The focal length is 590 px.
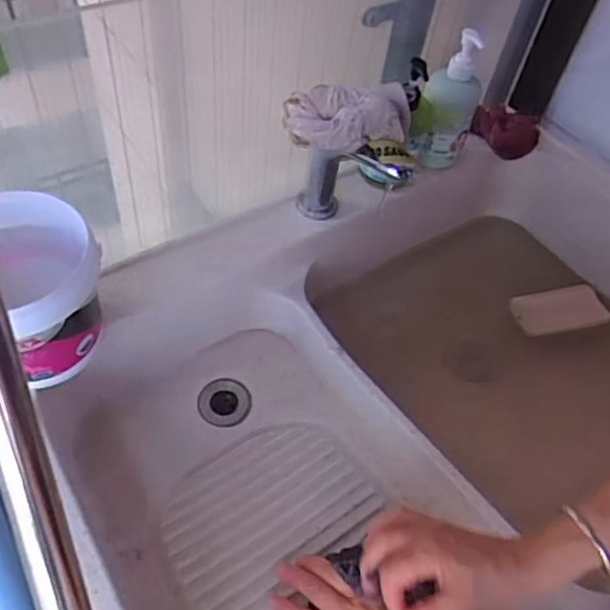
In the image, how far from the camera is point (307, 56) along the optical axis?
86.3 cm

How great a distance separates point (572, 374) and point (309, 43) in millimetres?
615

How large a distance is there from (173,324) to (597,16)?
73.9 centimetres

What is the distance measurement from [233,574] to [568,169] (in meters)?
0.714

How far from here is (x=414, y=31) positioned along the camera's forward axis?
888 mm

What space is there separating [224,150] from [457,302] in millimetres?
427

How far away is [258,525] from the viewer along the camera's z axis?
612mm

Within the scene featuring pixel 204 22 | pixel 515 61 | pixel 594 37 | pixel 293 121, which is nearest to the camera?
pixel 293 121

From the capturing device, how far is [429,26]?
0.914 metres

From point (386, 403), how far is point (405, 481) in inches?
3.26

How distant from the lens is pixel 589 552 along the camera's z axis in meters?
0.443

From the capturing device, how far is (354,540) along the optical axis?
23.07 inches

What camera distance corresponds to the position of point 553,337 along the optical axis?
0.891 meters

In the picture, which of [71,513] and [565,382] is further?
[565,382]

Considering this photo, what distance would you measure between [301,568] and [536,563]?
0.701ft

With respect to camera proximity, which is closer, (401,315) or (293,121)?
(293,121)

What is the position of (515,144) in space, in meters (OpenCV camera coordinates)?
(0.307, -0.236, 0.859)

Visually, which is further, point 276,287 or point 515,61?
point 515,61

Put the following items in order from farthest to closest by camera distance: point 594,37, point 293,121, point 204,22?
point 594,37 → point 204,22 → point 293,121

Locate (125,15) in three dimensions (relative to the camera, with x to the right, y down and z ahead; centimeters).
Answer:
(-20.6, -33.1, 63.9)

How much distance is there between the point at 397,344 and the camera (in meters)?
0.875

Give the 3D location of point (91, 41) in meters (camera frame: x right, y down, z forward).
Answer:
(-0.248, -0.305, 0.648)

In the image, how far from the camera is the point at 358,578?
0.519 m
